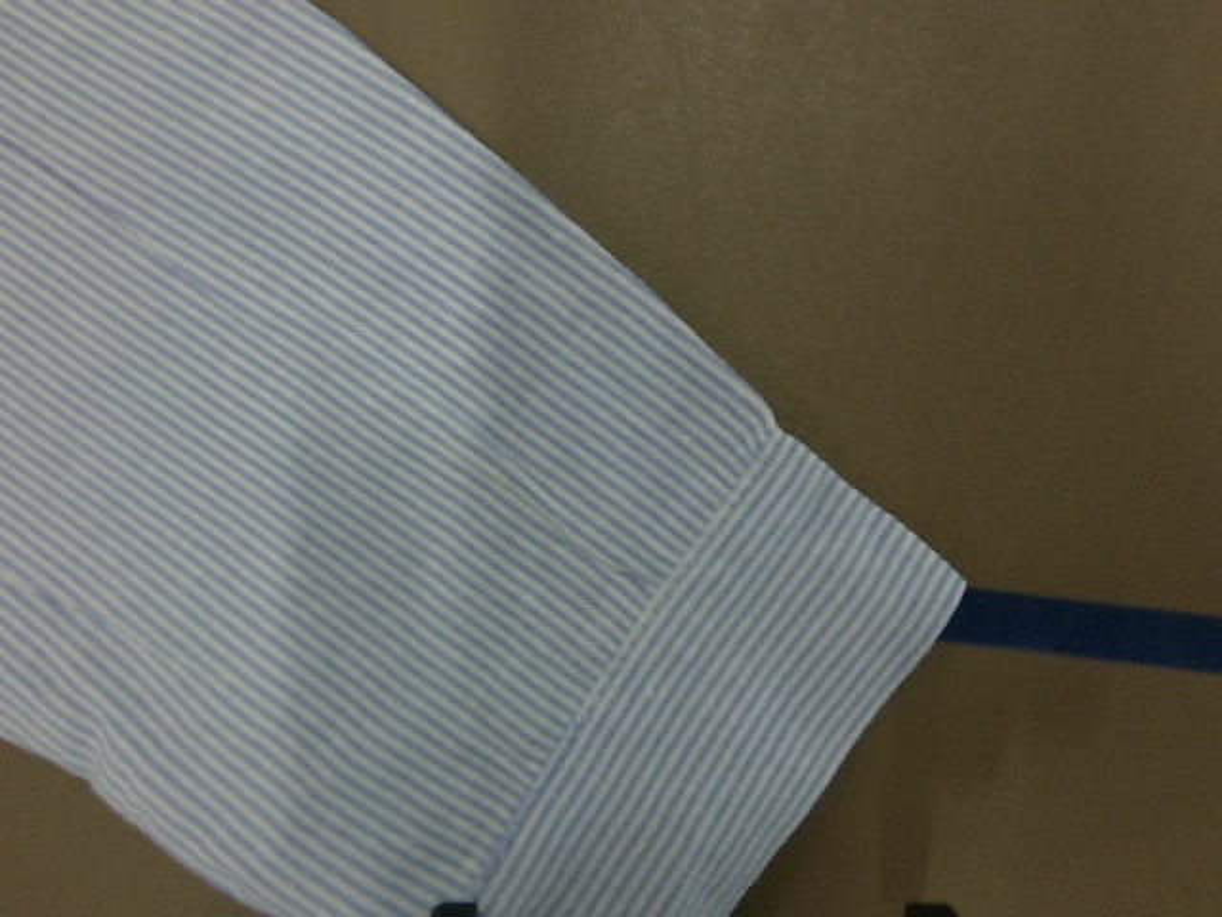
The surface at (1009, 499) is 0.000 m above the table.
